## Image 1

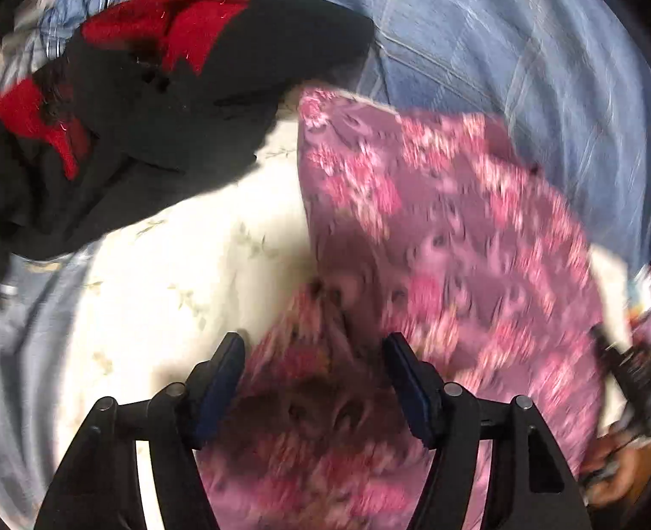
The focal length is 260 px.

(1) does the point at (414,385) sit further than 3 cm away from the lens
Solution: yes
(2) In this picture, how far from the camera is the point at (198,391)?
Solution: I'd estimate 7.1 cm.
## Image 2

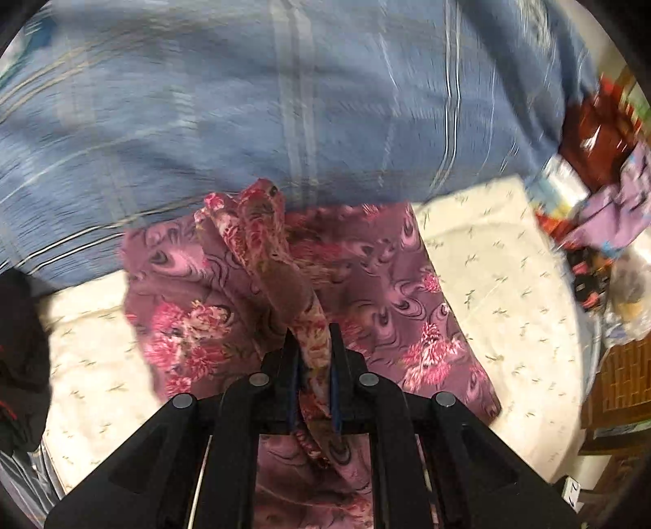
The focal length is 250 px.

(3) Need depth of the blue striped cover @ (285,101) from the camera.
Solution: Roughly 15.4 cm from the viewpoint.
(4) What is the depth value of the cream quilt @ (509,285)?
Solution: It's 21.5 cm away.
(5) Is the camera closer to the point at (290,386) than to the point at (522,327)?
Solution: yes
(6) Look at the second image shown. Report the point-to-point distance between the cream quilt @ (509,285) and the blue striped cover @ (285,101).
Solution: I'd say 27.8 cm.
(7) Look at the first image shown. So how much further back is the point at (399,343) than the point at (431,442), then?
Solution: The point at (399,343) is 4.2 cm farther back.
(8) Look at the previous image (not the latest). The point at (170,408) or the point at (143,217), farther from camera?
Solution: It would be the point at (143,217).
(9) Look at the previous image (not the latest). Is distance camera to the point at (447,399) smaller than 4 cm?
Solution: no
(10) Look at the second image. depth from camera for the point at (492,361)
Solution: Roughly 18.4 cm.
